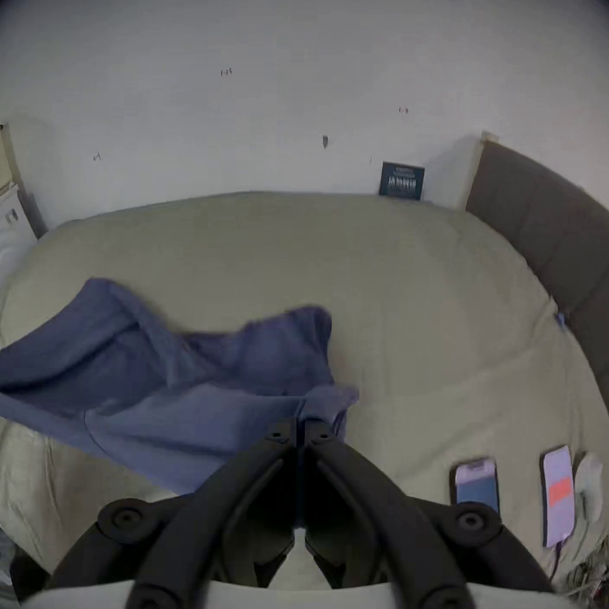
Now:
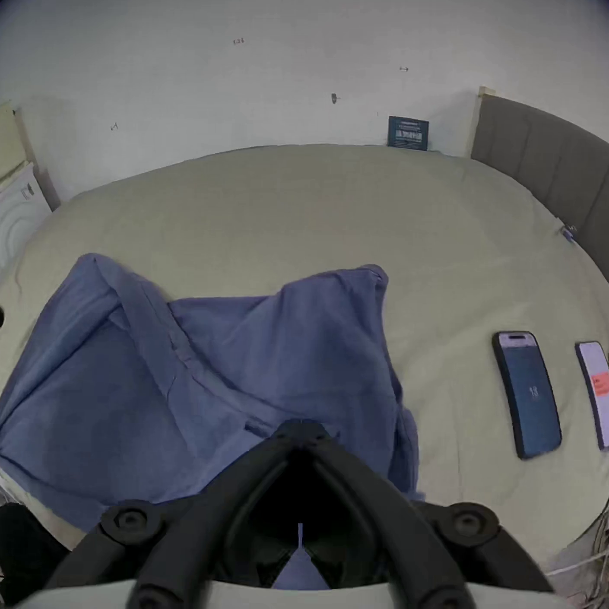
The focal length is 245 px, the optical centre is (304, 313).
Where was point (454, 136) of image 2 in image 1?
[450, 185]
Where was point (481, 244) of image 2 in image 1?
[461, 366]
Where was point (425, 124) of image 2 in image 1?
[421, 171]
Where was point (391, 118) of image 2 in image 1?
[385, 165]
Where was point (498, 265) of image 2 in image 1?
[473, 395]
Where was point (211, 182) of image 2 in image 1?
[185, 252]
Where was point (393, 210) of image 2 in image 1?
[373, 322]
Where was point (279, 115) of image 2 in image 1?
[265, 157]
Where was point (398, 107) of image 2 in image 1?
[392, 153]
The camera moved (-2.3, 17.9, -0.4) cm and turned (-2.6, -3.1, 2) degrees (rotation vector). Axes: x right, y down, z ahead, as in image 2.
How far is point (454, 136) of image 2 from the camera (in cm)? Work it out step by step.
Match in image 1: (450, 185)
Lens distortion: too large to triangulate
Depth ≈ 74.6 cm
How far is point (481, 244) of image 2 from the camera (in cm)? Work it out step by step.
Match in image 1: (461, 366)
Lens distortion: too large to triangulate
Depth ≈ 33.5 cm
